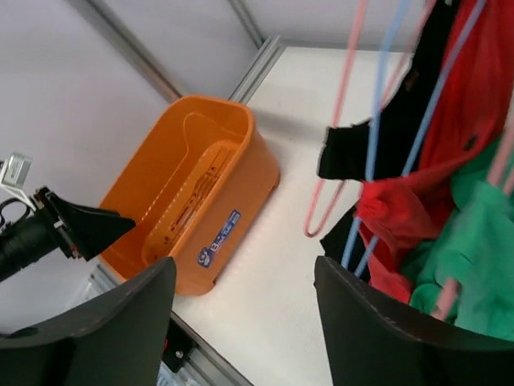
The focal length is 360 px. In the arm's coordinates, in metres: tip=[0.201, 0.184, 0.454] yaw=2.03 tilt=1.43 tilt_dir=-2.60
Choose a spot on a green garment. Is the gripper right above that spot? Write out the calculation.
Green garment: at (486, 247)
Spot straight below the gripper: (406, 380)
Error right in the picture ~ 0.101 m
Error up in the picture ~ 0.035 m
Picture right, in the arm's axes = (cos(yaw), sin(yaw)) = (cos(2.03), sin(2.03)) = (-0.443, 0.896)
Picture up, in the arm's axes = (-sin(yaw), cos(yaw)) = (-0.896, -0.443)
Move = error right * picture right + error up * picture up = 0.101 * (-0.443, 0.896) + 0.035 * (-0.896, -0.443) = (-0.076, 0.075) m
Goal = tip + move = (0.201, 0.184) + (-0.076, 0.075) = (0.125, 0.259) m
Length of the move = sqrt((-0.076)**2 + 0.075**2) = 0.107 m
Lined up (within 0.02 m)? 0.107 >= 0.02, so no
